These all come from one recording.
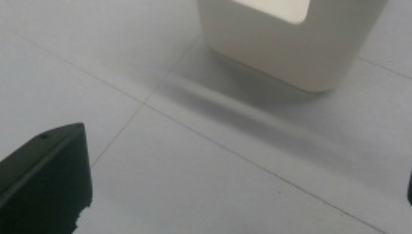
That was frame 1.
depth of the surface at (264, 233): 15 cm
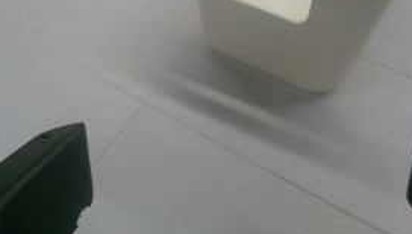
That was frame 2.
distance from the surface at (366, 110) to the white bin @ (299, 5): 8 cm
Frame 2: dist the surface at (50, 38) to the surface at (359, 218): 21 cm
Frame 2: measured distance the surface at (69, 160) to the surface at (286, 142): 12 cm
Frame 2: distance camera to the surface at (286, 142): 18 cm
